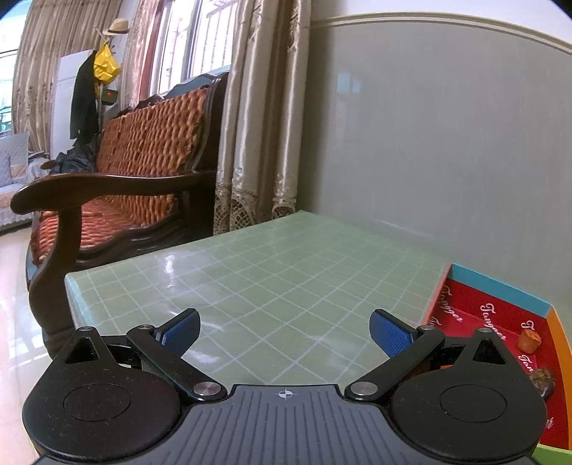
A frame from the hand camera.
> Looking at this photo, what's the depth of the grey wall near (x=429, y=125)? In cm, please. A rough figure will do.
44 cm
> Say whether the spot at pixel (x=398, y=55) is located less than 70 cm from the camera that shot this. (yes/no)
yes
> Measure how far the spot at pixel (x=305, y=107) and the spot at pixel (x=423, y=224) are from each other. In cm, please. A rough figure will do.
41 cm
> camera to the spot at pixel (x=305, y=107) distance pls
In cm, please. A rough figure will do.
61 cm
